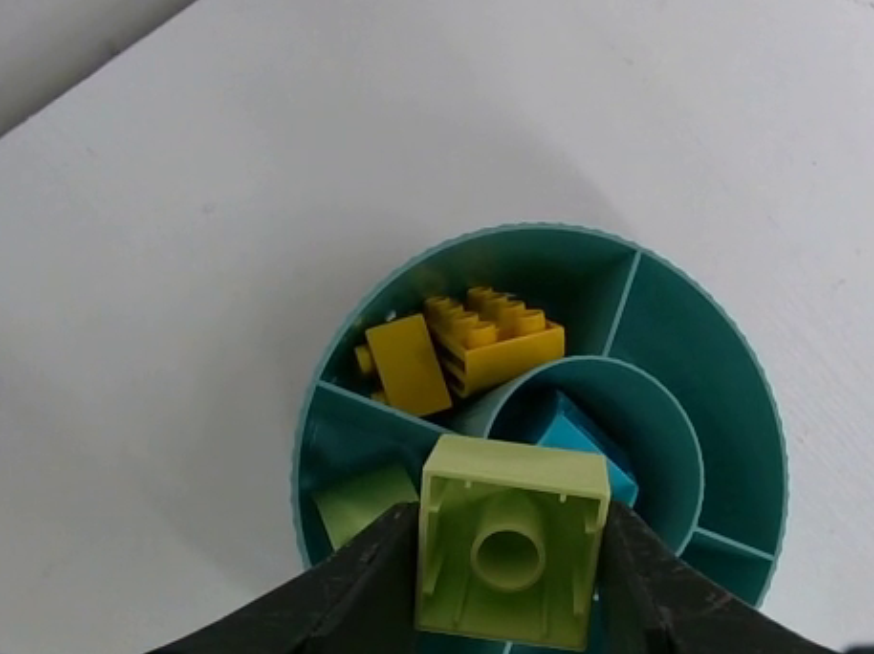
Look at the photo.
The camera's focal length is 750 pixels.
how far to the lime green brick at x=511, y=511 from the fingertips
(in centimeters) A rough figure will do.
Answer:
Roughly 2 cm
